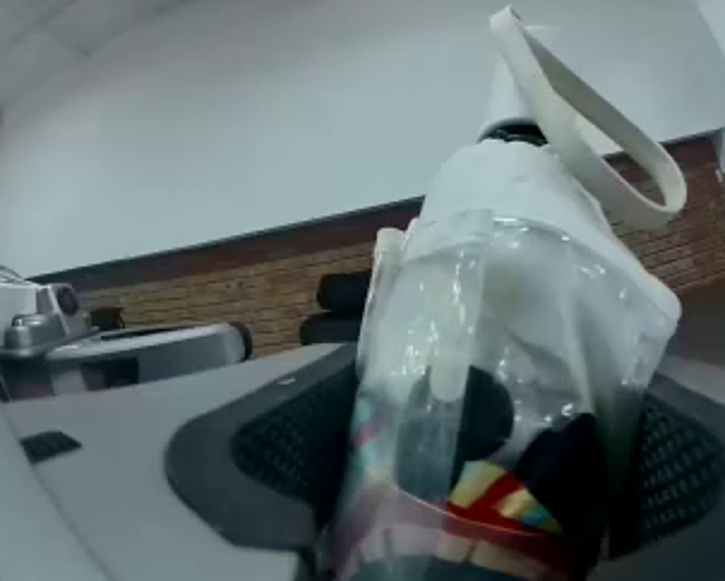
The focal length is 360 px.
Which one's nearer, the spot at pixel 438,164 or the spot at pixel 639,375?
Answer:
the spot at pixel 639,375
What depth does the camera see the spot at pixel 248,246 at, in feet? A rough figure will do.
Answer:
7 feet
checking depth order, the spot at pixel 214,222 or the spot at pixel 603,18 nearer the camera?
Answer:
the spot at pixel 603,18
Work out how far the spot at pixel 346,188 is from the camera's viewpoint. (in feet) A rough figure will do.
Answer:
5 feet
Find the depth of the spot at pixel 356,42. (in feet) A rough figure will do.
Answer:
5 feet
